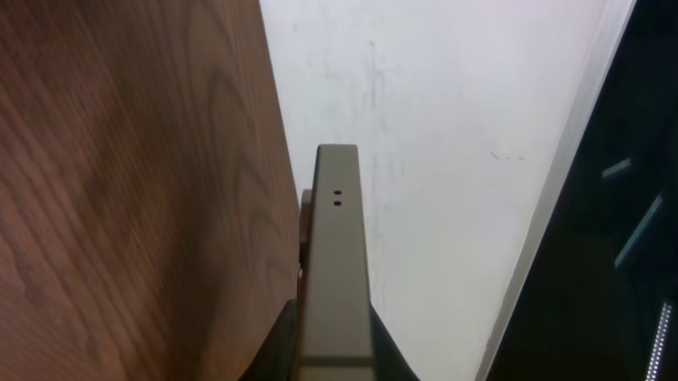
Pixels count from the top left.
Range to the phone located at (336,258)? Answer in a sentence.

The picture puts the phone located at (336,258) at a depth of 4 inches.

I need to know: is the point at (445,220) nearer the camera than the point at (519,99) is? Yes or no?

no

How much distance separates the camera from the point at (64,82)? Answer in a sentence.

In this image, the depth of the point at (64,82) is roughly 10 inches.

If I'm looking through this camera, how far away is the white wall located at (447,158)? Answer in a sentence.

Measured from the camera, the white wall located at (447,158) is 18 inches away.

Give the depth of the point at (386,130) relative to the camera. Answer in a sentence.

The distance between the lens and the point at (386,130) is 18 inches.

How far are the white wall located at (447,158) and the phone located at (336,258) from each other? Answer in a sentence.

Measured in 3D, the distance from the white wall located at (447,158) to the phone located at (336,258) is 16 inches.

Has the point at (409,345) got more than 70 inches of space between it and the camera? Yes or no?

no

